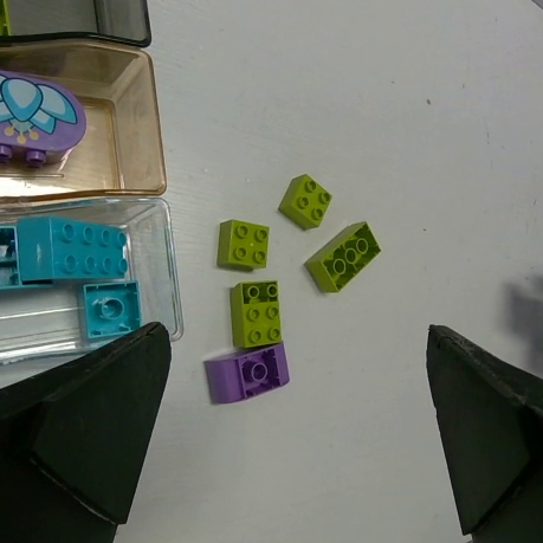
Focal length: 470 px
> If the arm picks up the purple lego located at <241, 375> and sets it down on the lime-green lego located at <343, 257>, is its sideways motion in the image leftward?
No.
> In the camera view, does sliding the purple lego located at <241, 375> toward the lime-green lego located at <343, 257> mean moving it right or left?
Right.
